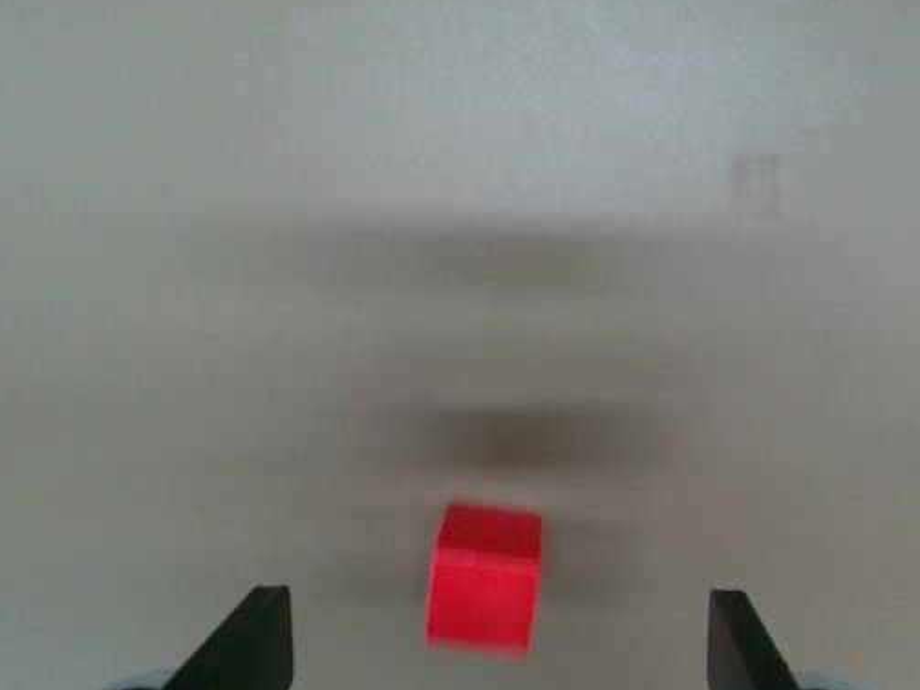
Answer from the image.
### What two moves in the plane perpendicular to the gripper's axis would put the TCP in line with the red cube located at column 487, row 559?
0.016 meters to the left / 0.046 meters down

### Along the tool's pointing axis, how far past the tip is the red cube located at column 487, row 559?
~0.140 meters

